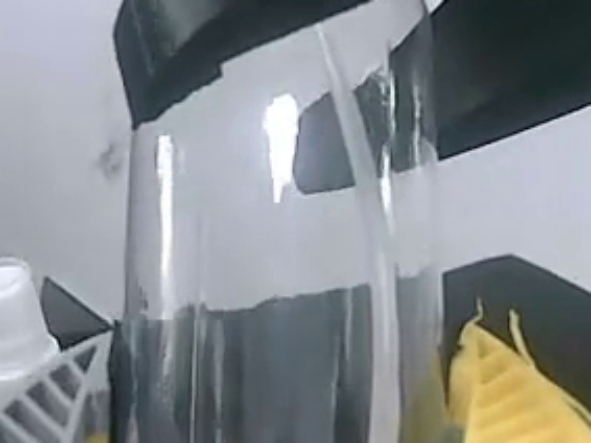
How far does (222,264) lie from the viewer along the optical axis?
0.110 metres

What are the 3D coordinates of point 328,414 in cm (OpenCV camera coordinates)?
(0.4, 2.1, 10.5)

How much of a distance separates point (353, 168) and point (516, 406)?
0.032m

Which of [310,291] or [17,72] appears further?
[17,72]

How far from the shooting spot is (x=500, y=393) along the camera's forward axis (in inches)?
4.29

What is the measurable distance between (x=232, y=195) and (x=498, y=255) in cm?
80.8

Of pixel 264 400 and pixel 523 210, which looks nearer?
pixel 264 400

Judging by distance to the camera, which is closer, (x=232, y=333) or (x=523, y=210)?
(x=232, y=333)

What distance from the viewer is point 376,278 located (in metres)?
0.109

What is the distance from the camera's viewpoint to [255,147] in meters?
0.111

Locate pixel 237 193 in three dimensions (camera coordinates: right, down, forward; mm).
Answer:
(-7, -3, 111)

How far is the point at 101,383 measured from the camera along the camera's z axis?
115mm

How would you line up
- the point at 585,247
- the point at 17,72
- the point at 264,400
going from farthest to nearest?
the point at 17,72
the point at 585,247
the point at 264,400

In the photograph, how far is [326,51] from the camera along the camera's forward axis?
0.373ft

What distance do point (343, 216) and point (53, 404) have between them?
39 mm

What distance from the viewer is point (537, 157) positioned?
866mm

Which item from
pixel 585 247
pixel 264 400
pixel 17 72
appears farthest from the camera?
pixel 17 72

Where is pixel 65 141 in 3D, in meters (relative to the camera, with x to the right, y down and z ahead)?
(-0.341, -0.119, 1.384)

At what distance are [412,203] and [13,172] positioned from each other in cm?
149.1

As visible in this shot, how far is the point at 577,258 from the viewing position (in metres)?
0.848

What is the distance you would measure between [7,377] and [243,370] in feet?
0.393

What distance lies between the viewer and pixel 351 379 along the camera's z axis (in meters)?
0.106
